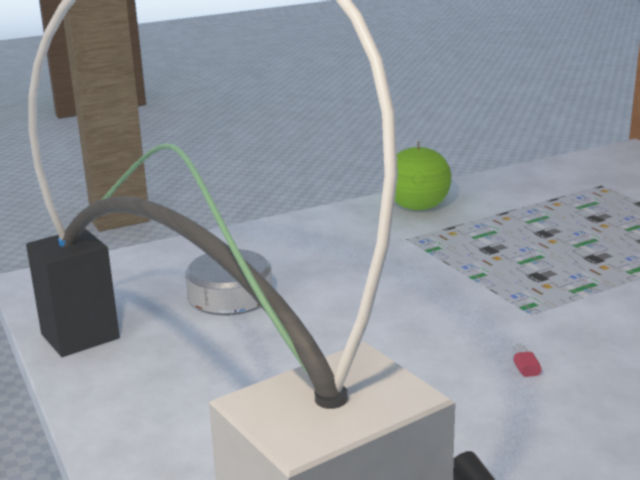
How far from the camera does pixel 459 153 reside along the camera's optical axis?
10.504 feet

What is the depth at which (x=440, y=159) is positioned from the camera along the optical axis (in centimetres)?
113.1

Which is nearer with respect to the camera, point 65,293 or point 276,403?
point 276,403

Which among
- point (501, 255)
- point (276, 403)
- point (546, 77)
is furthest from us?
point (546, 77)

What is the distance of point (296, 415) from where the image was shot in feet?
1.684

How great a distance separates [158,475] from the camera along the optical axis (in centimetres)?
71.3

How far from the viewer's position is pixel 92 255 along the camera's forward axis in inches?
33.55

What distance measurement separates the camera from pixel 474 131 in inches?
134.16

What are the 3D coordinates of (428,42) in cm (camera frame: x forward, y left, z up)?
(467.1, -52.4, 95.4)

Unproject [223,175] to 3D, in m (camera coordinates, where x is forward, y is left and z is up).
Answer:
(3.076, 0.307, 0.205)

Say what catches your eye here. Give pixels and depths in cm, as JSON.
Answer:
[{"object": "plug", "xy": [525, 361], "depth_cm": 82.0}]

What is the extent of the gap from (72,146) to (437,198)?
2482 mm

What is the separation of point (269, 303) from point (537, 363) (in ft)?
1.149

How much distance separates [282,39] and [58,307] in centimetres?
411.1

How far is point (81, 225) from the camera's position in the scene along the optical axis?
2.759 ft

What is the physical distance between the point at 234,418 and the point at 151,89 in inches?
144.02

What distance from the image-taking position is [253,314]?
93.4cm

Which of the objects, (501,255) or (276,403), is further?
(501,255)
